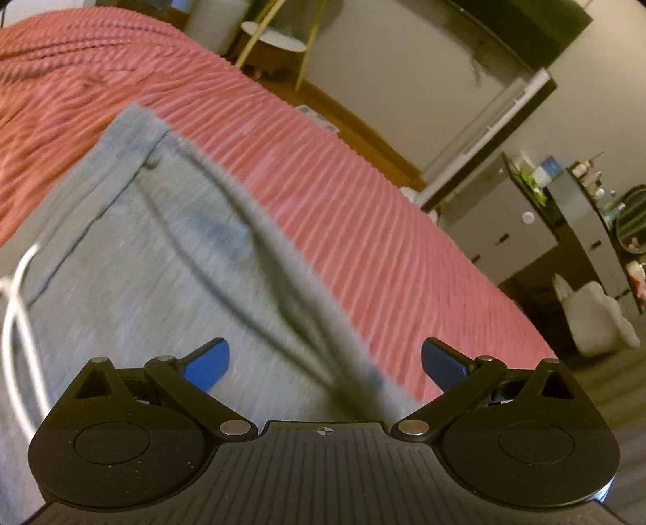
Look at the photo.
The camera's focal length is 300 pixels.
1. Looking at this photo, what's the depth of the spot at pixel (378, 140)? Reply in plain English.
Relative to the camera, the spot at pixel (378, 140) sits at a depth of 72.2 in.
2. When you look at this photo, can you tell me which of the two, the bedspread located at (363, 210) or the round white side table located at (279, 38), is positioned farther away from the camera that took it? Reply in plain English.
Of the two, the bedspread located at (363, 210) and the round white side table located at (279, 38), the farther is the round white side table.
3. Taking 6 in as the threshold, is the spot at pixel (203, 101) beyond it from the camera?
yes
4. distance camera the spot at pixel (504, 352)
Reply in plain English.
Measured from the camera, the spot at pixel (504, 352) is 15.8 in away.
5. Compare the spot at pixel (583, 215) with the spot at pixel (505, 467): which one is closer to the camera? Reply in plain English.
Comparing the spot at pixel (583, 215) with the spot at pixel (505, 467), the nearer to the camera is the spot at pixel (505, 467).
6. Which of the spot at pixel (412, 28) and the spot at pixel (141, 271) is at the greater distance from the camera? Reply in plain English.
Between the spot at pixel (412, 28) and the spot at pixel (141, 271), the one lying at greater depth is the spot at pixel (412, 28).
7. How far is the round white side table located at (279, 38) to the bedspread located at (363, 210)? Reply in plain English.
The segment joining the round white side table located at (279, 38) and the bedspread located at (363, 210) has a length of 65.1 in.
